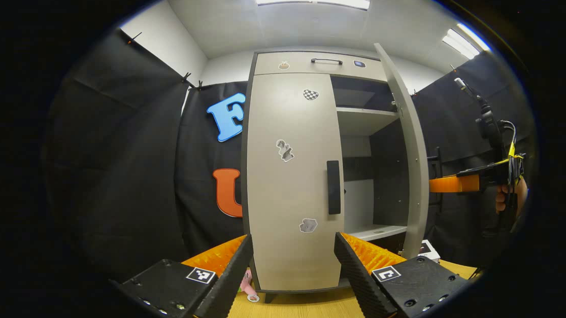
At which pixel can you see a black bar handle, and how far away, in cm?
(333, 187), 34.7 cm

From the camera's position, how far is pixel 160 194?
0.58 m

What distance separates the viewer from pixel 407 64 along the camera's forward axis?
4.247 feet

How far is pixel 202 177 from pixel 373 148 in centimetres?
85.0

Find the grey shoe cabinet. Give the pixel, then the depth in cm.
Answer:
[318,64], 45.4 cm

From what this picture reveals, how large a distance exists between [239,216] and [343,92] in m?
0.80

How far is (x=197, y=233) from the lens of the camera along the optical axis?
702 millimetres

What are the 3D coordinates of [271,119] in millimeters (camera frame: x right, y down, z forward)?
(-31, -115, 409)

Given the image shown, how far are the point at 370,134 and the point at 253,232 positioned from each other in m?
0.63

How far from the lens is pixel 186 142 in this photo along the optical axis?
0.79 m

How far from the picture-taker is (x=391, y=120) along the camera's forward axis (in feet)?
1.50

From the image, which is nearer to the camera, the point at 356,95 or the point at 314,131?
the point at 314,131

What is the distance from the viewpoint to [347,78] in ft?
1.50

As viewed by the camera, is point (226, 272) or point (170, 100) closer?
point (226, 272)

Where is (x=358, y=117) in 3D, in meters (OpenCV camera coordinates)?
(0.235, -0.153, 0.460)

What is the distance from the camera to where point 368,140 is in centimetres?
65.5

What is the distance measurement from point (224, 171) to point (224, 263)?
765 millimetres

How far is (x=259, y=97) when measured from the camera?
424mm

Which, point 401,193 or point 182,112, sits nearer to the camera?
point 401,193
